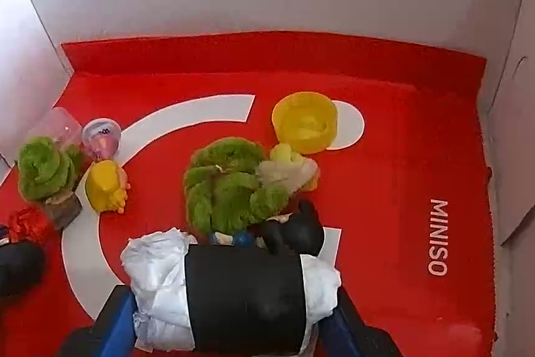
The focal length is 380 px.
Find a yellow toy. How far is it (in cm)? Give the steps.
Position in the image: (107, 185)
Edge pixels: (106, 211), (108, 160)
Span in the image = √((108 − 106)² + (211 − 160)²) = 51 px
Actual span ≈ 2.3 cm
Depth = focal length × actual span / span in the image = 380 × 2.3 / 51 = 17.1 cm
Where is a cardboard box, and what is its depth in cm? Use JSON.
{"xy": [492, 26], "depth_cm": 13.1}
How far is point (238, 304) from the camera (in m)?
0.106
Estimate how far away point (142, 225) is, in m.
0.164
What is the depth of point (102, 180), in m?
0.160
